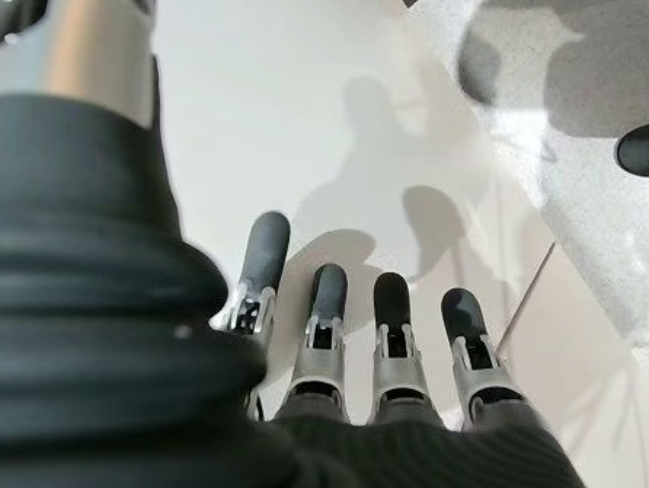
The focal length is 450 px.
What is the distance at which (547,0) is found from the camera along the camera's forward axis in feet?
1.83

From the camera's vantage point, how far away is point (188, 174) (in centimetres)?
15.8

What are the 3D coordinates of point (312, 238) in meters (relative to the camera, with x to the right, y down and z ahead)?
(-0.005, -0.003, 0.193)

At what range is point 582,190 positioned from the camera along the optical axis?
0.57 metres

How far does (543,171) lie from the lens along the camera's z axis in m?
0.59

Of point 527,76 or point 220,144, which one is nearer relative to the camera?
point 220,144

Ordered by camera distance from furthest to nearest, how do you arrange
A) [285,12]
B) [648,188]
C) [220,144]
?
[648,188] > [285,12] > [220,144]

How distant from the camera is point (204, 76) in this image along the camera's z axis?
190 millimetres

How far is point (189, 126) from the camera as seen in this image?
6.66 inches

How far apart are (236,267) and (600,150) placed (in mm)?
563

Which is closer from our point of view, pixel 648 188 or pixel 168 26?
pixel 168 26

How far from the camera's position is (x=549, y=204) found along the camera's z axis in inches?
23.34

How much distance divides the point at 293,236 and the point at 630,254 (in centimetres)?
54.0

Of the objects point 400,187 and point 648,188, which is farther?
point 648,188

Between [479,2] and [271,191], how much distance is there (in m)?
0.57

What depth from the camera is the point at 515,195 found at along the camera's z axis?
0.49 metres

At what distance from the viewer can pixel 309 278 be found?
0.18m

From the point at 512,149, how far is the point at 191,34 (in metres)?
0.52

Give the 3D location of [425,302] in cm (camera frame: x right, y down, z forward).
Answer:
(5.3, 3.0, 23.6)

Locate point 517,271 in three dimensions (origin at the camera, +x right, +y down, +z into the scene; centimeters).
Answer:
(15.4, 2.1, 36.1)

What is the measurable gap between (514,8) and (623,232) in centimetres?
32.4

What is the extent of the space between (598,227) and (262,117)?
52.5cm

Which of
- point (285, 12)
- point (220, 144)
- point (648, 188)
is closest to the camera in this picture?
point (220, 144)
